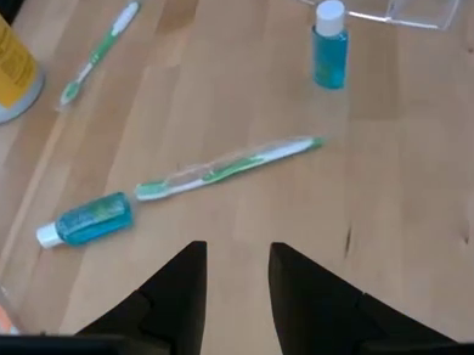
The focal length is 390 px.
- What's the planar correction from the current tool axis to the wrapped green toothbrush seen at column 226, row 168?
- 1.5 cm right, 5.5 cm down
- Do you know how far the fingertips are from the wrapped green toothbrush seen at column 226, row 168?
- 27.3 cm
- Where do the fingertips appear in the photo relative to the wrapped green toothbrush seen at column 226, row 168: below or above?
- below
